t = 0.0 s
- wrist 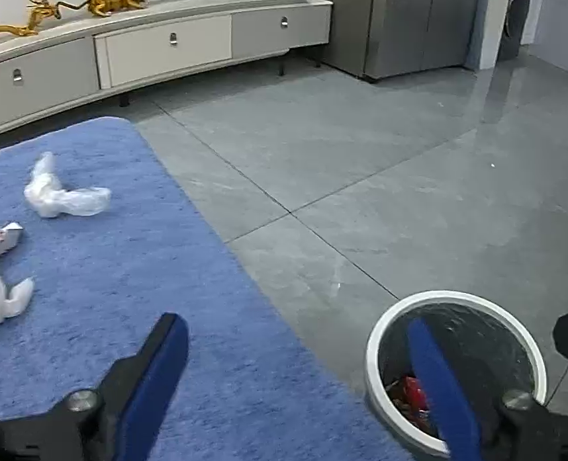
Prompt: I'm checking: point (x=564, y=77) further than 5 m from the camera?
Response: No

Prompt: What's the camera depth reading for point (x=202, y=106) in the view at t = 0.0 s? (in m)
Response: 1.60

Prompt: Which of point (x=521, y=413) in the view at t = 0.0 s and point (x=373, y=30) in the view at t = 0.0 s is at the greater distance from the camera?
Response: point (x=373, y=30) in the view at t = 0.0 s

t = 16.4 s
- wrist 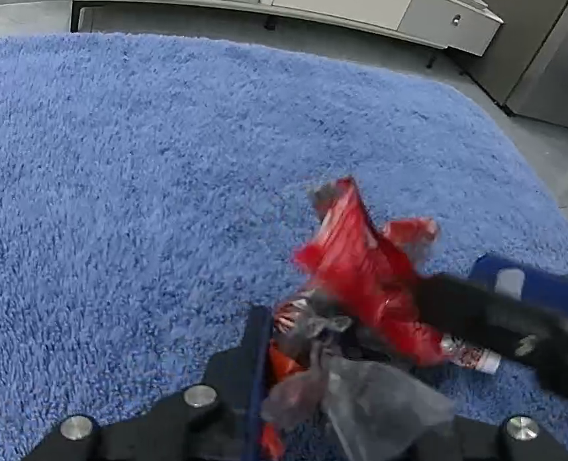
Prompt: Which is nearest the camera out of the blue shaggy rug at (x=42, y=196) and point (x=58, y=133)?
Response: blue shaggy rug at (x=42, y=196)

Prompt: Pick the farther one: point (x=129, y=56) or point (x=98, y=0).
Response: point (x=98, y=0)

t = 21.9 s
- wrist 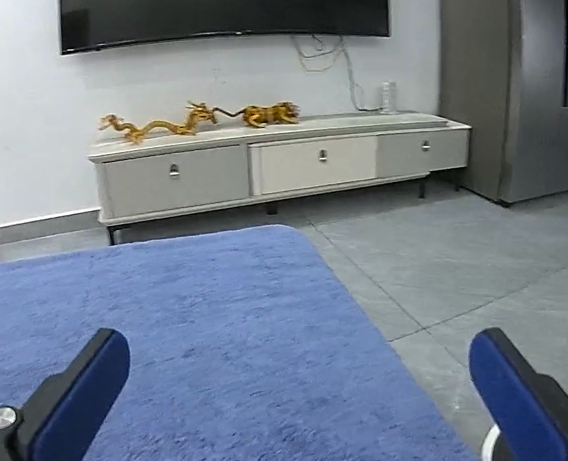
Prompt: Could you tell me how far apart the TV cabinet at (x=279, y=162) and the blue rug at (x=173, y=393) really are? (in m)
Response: 1.45

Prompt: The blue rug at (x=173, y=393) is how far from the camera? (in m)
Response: 0.31

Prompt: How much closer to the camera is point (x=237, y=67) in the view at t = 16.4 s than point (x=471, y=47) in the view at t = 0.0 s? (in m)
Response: 1.99

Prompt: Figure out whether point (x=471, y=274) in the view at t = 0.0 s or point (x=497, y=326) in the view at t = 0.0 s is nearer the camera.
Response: point (x=497, y=326) in the view at t = 0.0 s

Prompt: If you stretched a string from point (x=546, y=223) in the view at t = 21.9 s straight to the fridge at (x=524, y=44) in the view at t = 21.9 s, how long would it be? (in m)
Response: 0.87

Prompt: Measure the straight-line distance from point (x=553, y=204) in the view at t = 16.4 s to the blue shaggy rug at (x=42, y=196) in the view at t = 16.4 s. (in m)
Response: 0.32

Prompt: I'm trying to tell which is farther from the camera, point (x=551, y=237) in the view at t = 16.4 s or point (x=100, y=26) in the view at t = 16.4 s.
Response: point (x=100, y=26) in the view at t = 16.4 s

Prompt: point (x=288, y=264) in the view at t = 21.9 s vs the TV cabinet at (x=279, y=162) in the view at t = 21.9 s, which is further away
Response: TV cabinet at (x=279, y=162) in the view at t = 21.9 s

